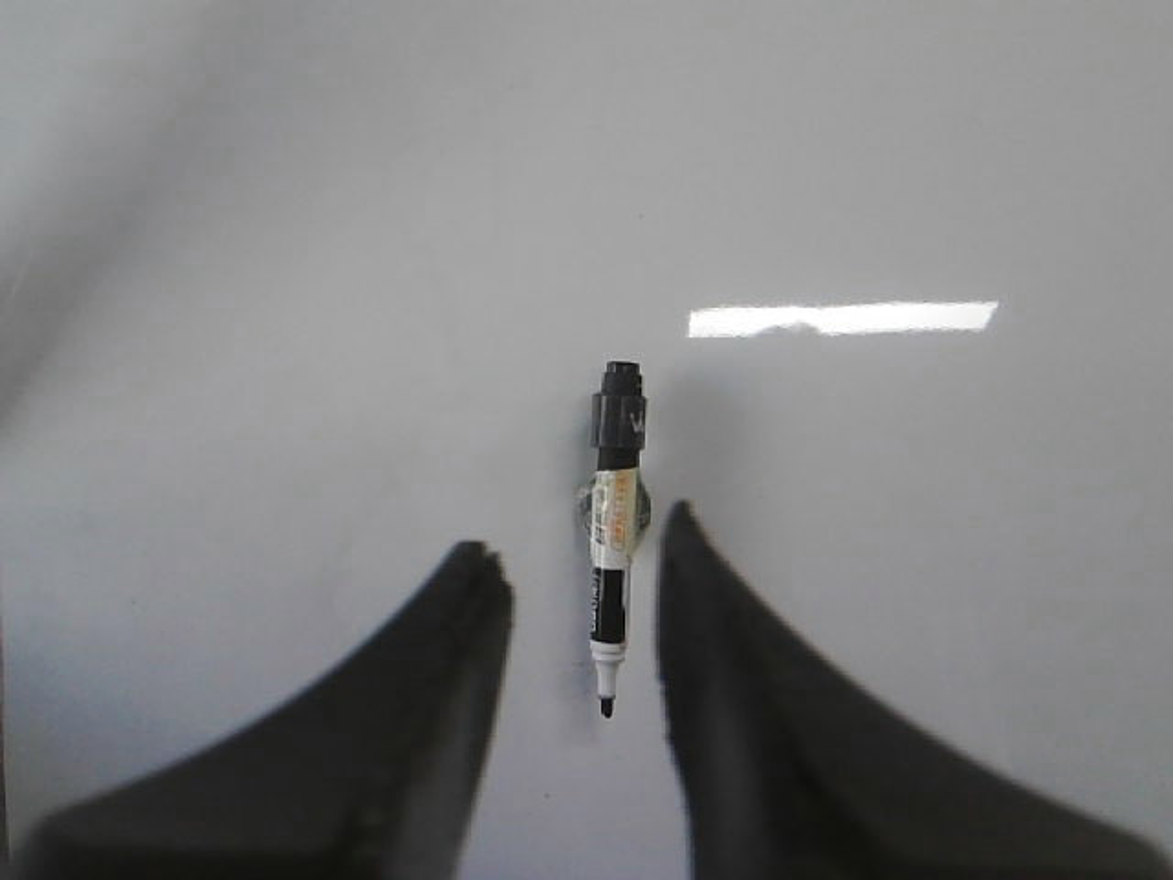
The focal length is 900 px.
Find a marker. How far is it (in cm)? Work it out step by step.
Location: (616, 407)
Edge pixels: (609, 716), (620, 362)
Size in the image = √((620 - 609)² + (716 - 362)²) = 354 px
Physical size ≈ 14.4 cm
Depth = focal length × physical size / size in the image = 900 × 14.4 / 354 = 36.6 cm
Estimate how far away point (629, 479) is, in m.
0.348
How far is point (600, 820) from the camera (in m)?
0.374
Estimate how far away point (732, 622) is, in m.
0.100
